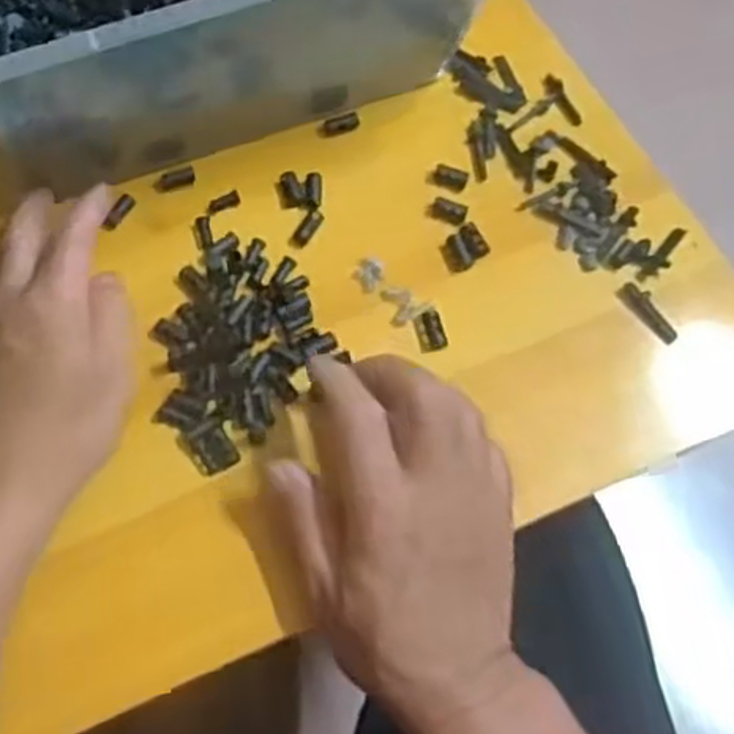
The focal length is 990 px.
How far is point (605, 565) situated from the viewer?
567mm

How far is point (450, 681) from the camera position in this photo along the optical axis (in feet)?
1.35

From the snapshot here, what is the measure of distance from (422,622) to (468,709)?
36mm

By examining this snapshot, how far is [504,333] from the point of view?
50.7cm

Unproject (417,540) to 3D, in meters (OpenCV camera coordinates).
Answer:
(0.018, 0.068, 0.416)

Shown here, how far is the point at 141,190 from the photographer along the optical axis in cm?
51.3

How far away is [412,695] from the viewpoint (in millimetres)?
409

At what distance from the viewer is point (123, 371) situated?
0.41 meters

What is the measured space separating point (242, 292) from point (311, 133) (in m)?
0.10

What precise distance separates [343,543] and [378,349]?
110mm

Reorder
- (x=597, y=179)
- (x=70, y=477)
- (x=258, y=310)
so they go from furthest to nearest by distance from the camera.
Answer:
(x=597, y=179)
(x=258, y=310)
(x=70, y=477)

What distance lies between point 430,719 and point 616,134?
0.32 metres

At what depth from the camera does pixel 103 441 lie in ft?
1.35

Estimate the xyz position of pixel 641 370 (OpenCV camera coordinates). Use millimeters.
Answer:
(131, -2, 514)

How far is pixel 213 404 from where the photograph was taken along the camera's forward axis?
0.47 metres

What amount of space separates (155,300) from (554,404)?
0.20 metres

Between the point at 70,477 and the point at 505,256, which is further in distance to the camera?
the point at 505,256

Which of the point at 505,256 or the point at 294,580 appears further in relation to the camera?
the point at 505,256

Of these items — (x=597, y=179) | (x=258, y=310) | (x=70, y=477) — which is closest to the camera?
(x=70, y=477)

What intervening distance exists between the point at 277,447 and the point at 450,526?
0.09m

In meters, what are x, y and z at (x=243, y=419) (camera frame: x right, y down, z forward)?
(-0.060, 0.023, 0.471)

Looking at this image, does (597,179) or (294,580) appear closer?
(294,580)

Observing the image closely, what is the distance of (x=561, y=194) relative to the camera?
21.12 inches
